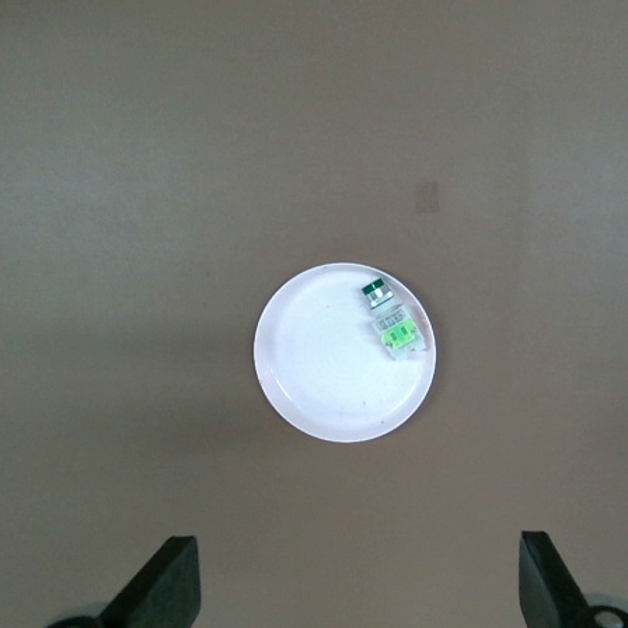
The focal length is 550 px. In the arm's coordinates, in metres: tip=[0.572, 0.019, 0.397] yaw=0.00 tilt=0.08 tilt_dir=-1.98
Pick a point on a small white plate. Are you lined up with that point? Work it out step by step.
Small white plate: at (325, 369)
Where the gripper would land: (398, 342)
Offset right in the image ~ -0.078 m
Offset up in the image ~ -0.032 m
Image right, in the arm's axes = (cos(yaw), sin(yaw)) = (cos(0.00), sin(0.00)) = (1.000, 0.000)
Image up, in the arm's axes = (-sin(yaw), cos(yaw)) = (0.000, 1.000)
Move = offset right * image right + offset up * image up = -0.078 * (1.000, 0.000) + (-0.032) * (0.000, 1.000) = (-0.078, -0.032) m
Target = tip + move = (0.572, 0.019) + (-0.078, -0.032) = (0.494, -0.013) m
Distance to move = sqrt((-0.078)**2 + (-0.032)**2) = 0.084 m
Lined up (within 0.02 m)? 0.084 >= 0.02, so no
